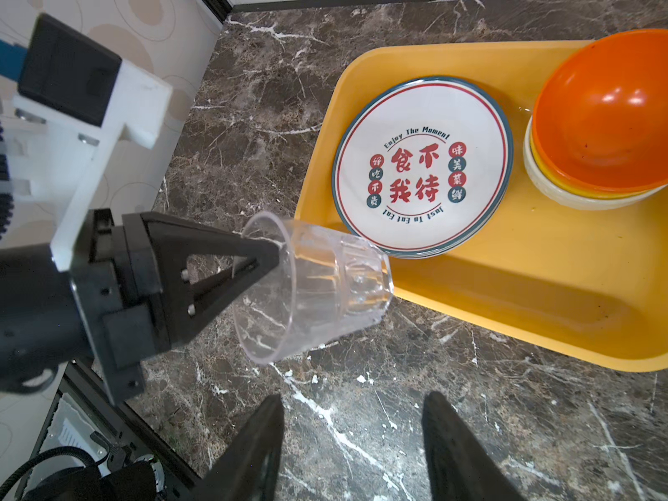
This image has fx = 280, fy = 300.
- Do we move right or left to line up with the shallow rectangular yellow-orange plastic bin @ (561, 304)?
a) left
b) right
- b) right
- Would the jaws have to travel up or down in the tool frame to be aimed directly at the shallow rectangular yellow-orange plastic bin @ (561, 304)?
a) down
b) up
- a) down
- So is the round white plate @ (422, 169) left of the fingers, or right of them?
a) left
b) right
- b) right
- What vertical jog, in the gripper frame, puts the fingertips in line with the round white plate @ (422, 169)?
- up: 0.017 metres
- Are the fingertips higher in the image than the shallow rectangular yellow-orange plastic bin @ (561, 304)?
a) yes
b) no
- b) no
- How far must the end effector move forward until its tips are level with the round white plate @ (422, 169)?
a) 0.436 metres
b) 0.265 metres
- b) 0.265 metres
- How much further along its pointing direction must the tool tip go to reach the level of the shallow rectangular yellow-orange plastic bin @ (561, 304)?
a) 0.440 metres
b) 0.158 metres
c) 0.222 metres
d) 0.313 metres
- b) 0.158 metres
